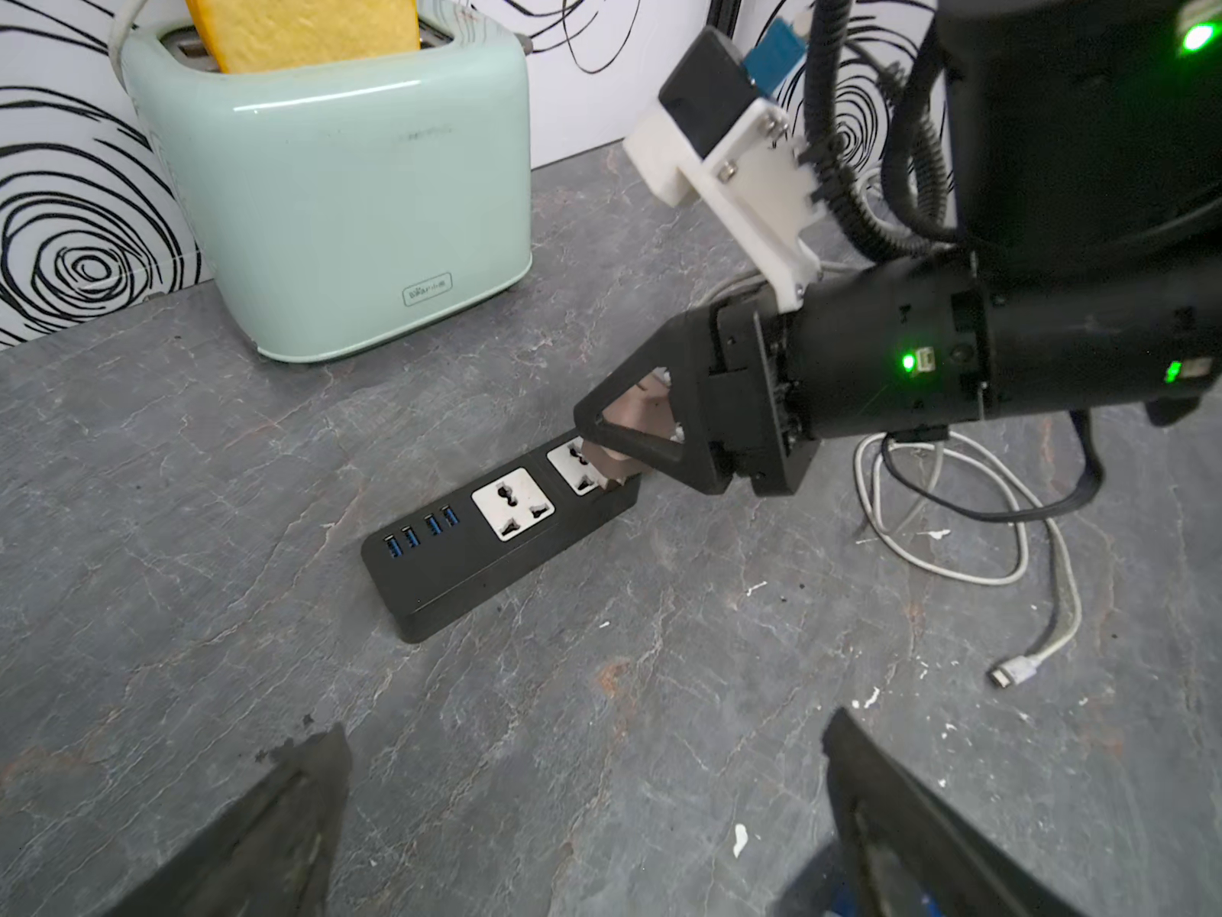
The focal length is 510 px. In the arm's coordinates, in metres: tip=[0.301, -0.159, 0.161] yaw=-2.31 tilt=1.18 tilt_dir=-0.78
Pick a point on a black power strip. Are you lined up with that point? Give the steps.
Black power strip: at (489, 547)
Where the gripper would land if lowered straight down: (549, 855)
Gap right in the picture ~ -0.036 m
Gap up in the picture ~ 0.116 m
Picture right, in the arm's axes = (cos(yaw), sin(yaw)) = (cos(-2.31), sin(-2.31)) = (-0.674, -0.739)
Picture up, in the arm's axes = (-sin(yaw), cos(yaw)) = (0.739, -0.674)
Move = gap right * picture right + gap up * picture up = -0.036 * (-0.674, -0.739) + 0.116 * (0.739, -0.674) = (0.110, -0.052) m
Goal = tip + move = (0.301, -0.159) + (0.110, -0.052) = (0.411, -0.211) m
Distance to move = sqrt(0.110**2 + (-0.052)**2) = 0.122 m
Lined up (within 0.02 m)? 0.122 >= 0.02, so no
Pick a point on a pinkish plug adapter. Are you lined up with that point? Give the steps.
Pinkish plug adapter: at (635, 424)
Where the gripper would land if lowered straight down: (549, 855)
Gap right in the picture ~ 0.030 m
Gap up in the picture ~ 0.138 m
Picture right, in the arm's axes = (cos(yaw), sin(yaw)) = (cos(-2.31), sin(-2.31)) = (-0.674, -0.739)
Picture up, in the arm's axes = (-sin(yaw), cos(yaw)) = (0.739, -0.674)
Move = gap right * picture right + gap up * picture up = 0.030 * (-0.674, -0.739) + 0.138 * (0.739, -0.674) = (0.082, -0.115) m
Goal = tip + move = (0.301, -0.159) + (0.082, -0.115) = (0.383, -0.274) m
Distance to move = sqrt(0.082**2 + (-0.115)**2) = 0.141 m
Lined up (within 0.02 m)? 0.141 >= 0.02, so no
